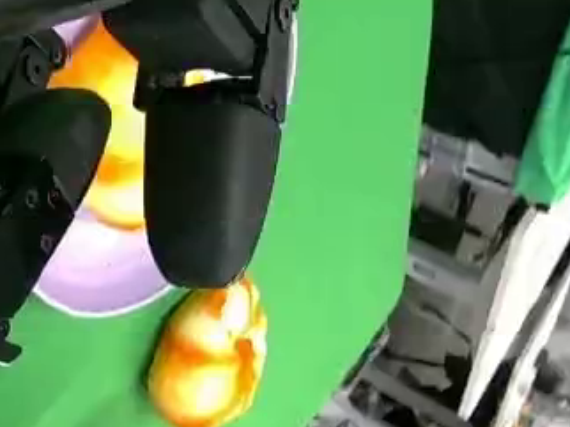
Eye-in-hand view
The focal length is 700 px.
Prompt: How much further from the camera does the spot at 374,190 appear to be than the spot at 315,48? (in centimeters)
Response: 19.9

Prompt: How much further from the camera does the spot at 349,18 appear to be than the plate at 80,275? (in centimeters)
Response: 15.3

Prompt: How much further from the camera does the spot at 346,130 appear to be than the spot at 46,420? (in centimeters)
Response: 18.7

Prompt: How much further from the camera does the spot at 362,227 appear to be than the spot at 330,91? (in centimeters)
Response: 16.5

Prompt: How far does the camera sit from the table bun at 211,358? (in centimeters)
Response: 43.1

